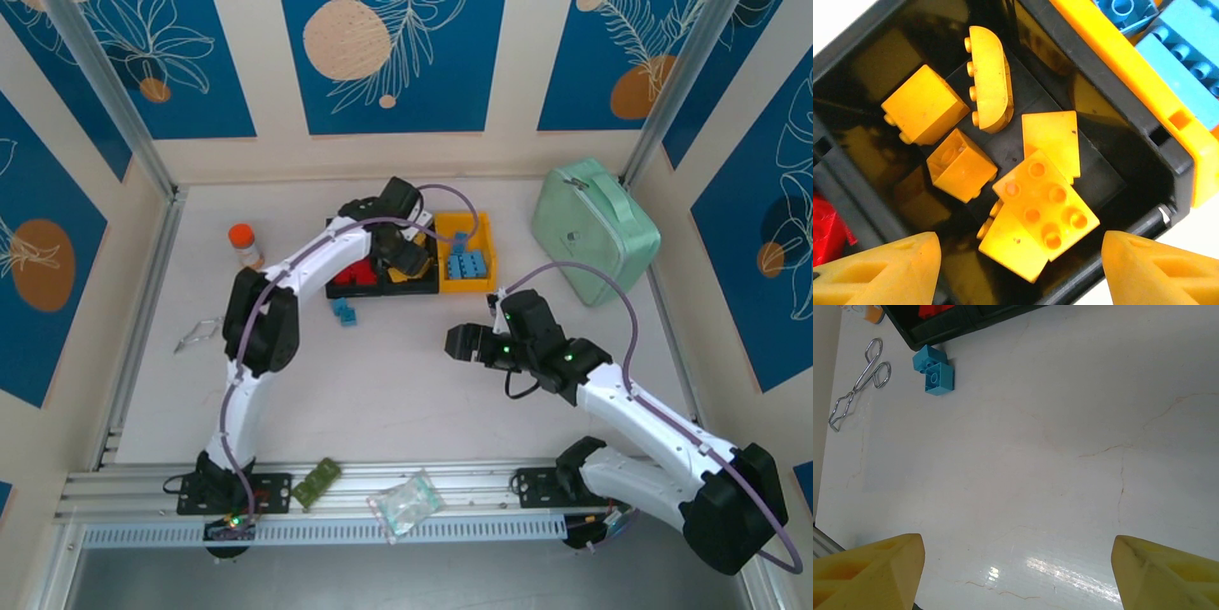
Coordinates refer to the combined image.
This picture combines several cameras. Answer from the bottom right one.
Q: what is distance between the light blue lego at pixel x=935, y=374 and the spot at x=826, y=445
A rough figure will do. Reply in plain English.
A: Approximately 0.44 meters.
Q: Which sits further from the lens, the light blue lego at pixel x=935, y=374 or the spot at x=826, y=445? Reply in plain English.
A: The spot at x=826, y=445, it's more distant.
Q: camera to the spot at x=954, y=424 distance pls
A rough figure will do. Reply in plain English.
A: About 0.31 meters from the camera.
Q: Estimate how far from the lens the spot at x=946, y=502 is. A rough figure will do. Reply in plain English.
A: The camera is 0.31 meters from the spot at x=946, y=502.
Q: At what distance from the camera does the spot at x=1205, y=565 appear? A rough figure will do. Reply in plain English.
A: It's roughly 0.07 meters from the lens.
